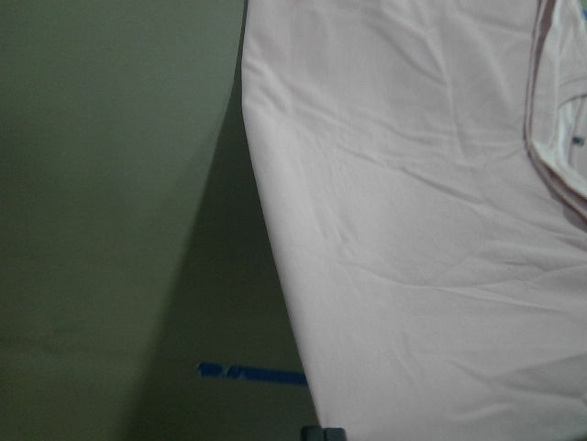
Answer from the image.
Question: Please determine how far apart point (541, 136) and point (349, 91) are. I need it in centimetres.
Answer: I'd say 21.9 cm.

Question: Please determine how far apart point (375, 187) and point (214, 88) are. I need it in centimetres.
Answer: I'd say 16.3 cm.

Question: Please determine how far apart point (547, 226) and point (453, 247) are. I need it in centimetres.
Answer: I'd say 11.9 cm.

